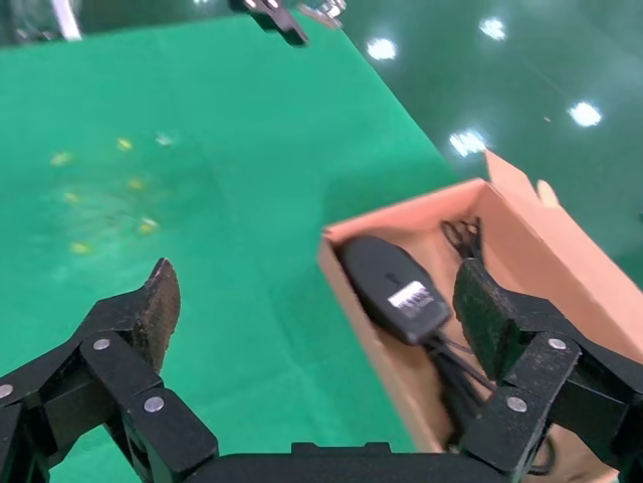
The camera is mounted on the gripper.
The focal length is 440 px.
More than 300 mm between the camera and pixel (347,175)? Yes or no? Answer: yes
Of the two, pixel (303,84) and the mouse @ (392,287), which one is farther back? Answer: I think pixel (303,84).
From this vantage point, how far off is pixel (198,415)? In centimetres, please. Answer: I'd say 32.2 cm.
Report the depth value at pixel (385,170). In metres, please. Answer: Close to 0.506 m.
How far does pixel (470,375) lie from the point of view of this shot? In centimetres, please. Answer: Around 35.3 cm.
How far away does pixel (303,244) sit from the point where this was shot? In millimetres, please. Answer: 430 mm.
